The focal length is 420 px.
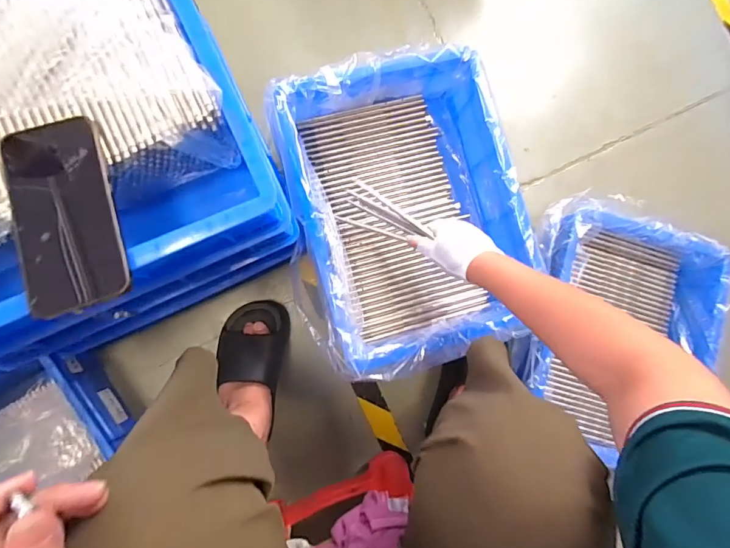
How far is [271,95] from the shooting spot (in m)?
0.573

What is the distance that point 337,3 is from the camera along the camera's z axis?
2.606ft

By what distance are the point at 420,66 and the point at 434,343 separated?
39.0cm

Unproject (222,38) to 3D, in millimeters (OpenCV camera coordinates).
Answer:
(-261, -434, 770)

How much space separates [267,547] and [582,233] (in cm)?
62.0

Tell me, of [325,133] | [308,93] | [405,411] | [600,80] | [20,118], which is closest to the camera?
[20,118]

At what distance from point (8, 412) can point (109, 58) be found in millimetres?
537

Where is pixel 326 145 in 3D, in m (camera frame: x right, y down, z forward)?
(-0.061, -0.205, 0.663)

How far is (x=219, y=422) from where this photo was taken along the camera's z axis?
47.4cm

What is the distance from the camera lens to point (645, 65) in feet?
2.803

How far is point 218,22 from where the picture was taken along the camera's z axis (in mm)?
776

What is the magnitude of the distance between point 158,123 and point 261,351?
15.38 inches

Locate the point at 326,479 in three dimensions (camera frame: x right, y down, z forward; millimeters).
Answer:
(-63, 343, 712)

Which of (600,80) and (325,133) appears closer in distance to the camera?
(325,133)

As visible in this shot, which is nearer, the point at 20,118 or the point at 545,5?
the point at 20,118

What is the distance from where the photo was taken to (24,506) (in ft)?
0.750

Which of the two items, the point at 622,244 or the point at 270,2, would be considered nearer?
the point at 622,244

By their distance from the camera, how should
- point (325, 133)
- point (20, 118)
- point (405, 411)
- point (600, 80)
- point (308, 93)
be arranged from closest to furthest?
point (20, 118), point (308, 93), point (325, 133), point (405, 411), point (600, 80)

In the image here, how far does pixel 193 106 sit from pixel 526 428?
1.266ft

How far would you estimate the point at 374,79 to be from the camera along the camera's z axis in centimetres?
58.8

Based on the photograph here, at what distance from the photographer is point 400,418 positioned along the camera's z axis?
2.528ft

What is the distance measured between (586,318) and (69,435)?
69.1 cm

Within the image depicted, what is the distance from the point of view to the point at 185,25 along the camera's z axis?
0.368 metres
